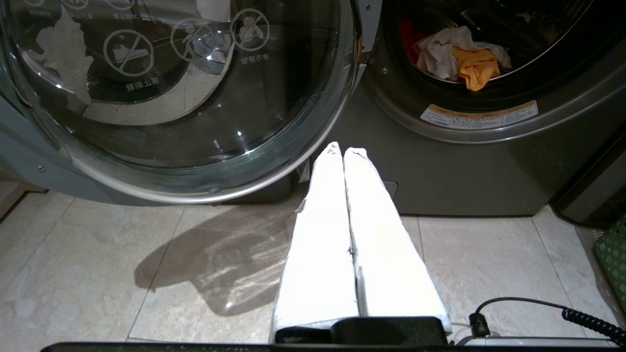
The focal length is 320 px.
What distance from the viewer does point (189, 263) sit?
0.796m

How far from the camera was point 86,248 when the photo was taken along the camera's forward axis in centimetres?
82.2

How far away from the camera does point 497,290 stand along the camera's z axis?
2.492 feet

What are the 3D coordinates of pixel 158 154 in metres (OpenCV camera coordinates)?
(-0.213, -0.034, 0.437)

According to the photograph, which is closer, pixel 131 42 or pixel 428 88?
pixel 131 42

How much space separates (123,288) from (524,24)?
120.3 centimetres

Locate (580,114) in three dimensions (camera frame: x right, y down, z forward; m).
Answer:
(0.538, -0.129, 0.637)

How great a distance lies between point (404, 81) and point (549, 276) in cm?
61.4

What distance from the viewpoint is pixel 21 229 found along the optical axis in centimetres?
85.9

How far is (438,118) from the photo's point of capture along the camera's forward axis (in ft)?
2.233

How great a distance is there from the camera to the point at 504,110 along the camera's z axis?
671mm

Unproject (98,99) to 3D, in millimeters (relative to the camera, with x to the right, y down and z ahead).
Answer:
(-261, -96, 383)

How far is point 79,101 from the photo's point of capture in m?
0.375

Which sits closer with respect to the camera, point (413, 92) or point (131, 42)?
point (131, 42)

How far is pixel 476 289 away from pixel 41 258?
1.085 metres

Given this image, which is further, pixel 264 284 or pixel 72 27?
pixel 264 284

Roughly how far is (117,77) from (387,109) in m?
0.472

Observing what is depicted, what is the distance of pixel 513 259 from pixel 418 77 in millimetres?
535

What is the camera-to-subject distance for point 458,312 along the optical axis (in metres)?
0.722

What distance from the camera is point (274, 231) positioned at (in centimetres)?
85.9

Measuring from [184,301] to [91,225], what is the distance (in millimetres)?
378
